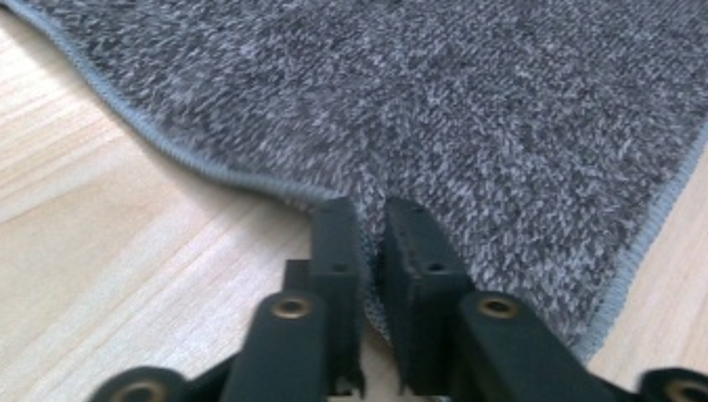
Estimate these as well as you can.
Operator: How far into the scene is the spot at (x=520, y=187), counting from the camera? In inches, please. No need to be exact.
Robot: approx. 5 in
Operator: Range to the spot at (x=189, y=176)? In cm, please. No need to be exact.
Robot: approx. 13 cm
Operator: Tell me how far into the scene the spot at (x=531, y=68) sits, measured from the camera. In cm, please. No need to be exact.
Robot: approx. 18 cm
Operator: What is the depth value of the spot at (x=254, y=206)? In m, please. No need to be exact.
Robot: approx. 0.12 m
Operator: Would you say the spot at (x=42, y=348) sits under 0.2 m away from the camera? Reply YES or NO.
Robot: YES
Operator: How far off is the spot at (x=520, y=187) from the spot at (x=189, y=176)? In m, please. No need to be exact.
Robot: approx. 0.10 m
